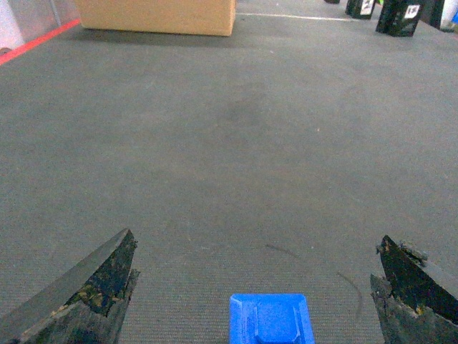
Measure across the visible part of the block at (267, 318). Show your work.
Physical size ≈ 4.3 cm
Edges: (229, 318), (309, 318)
Size in the image = 309 - 229 = 80 px
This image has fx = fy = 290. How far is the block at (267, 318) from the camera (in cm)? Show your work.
Depth = focal length × physical size / size in the image = 290 × 4.3 / 80 = 15.6 cm
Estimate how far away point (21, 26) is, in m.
0.754
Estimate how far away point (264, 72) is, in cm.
65.9
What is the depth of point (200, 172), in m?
0.371
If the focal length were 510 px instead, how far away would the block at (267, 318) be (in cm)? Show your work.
Depth = focal length × physical size / size in the image = 510 × 4.3 / 80 = 27.4 cm
